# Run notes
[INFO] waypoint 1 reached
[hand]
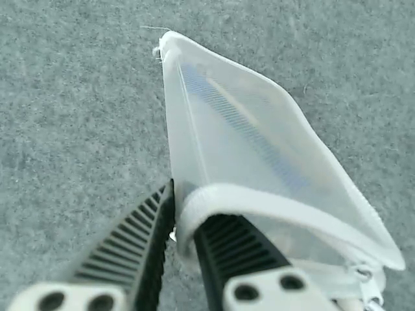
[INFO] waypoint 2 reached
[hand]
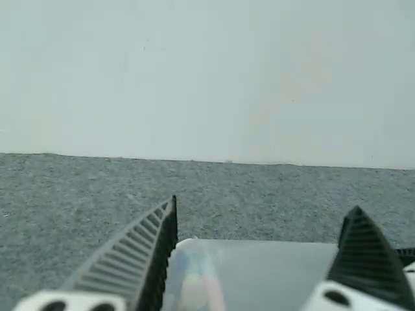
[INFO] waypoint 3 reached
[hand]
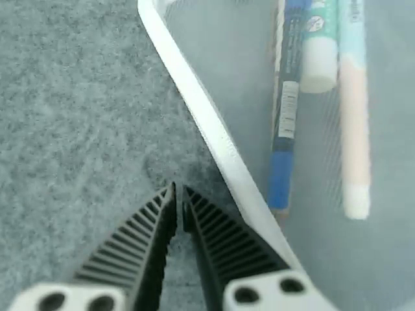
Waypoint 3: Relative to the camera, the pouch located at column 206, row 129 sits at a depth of fourteen centimetres.
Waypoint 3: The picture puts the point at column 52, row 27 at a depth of sixteen centimetres.
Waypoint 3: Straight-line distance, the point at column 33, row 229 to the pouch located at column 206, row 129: ten centimetres.
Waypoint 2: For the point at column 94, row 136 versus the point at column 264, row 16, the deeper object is the point at column 94, row 136.
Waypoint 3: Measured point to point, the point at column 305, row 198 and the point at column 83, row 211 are eleven centimetres apart.
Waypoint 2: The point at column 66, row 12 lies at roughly thirty-seven centimetres from the camera.
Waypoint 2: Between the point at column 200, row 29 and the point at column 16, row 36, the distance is twenty-four centimetres.
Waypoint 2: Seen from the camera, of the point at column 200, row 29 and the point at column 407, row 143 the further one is the point at column 407, row 143.
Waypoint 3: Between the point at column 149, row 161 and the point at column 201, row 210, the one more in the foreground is the point at column 201, row 210.
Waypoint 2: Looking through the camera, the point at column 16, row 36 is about thirty-eight centimetres away.
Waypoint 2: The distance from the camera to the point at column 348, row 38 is forty-three centimetres.
